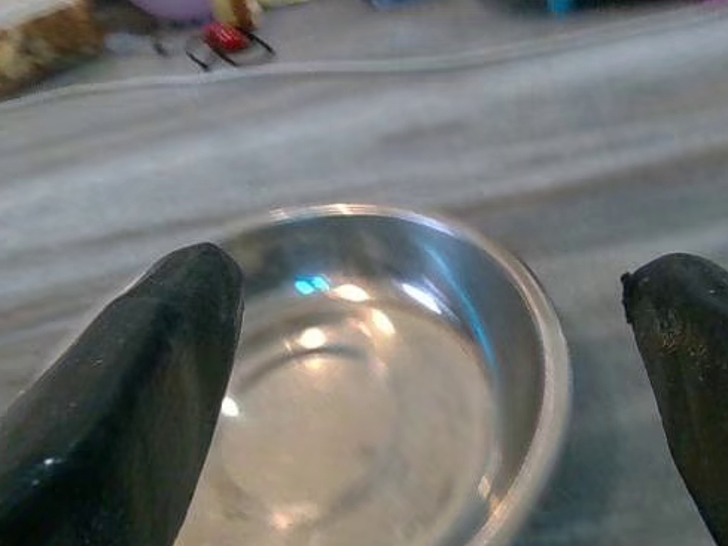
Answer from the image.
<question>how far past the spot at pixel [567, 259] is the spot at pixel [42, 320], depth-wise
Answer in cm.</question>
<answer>3.6 centimetres</answer>
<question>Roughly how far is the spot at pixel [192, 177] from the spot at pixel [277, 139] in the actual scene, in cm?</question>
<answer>4.4 centimetres</answer>
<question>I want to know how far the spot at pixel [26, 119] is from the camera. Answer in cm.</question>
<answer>38.7 centimetres</answer>
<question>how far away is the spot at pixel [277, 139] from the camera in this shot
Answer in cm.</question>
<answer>28.9 centimetres</answer>
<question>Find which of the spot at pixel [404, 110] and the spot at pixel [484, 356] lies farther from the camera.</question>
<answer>the spot at pixel [404, 110]</answer>
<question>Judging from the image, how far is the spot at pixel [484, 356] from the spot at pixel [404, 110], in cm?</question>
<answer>16.1 centimetres</answer>
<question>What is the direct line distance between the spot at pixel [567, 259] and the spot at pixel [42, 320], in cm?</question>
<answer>17.8 centimetres</answer>
